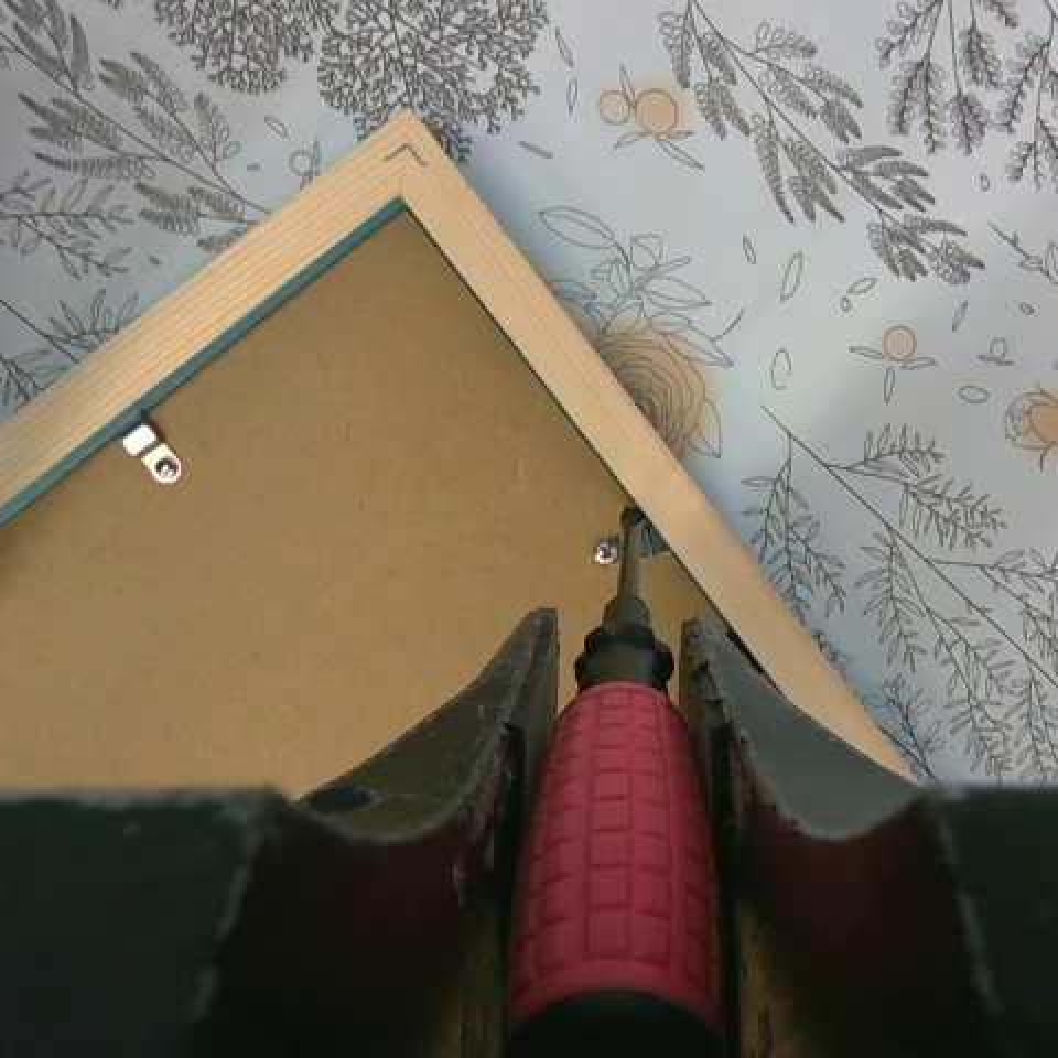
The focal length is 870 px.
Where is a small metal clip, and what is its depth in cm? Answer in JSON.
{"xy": [142, 441], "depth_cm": 21.4}
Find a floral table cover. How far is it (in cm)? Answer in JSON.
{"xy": [959, 281], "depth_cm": 23.5}
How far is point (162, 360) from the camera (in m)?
0.204
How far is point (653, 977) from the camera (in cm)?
7.9
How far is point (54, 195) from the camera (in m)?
0.216
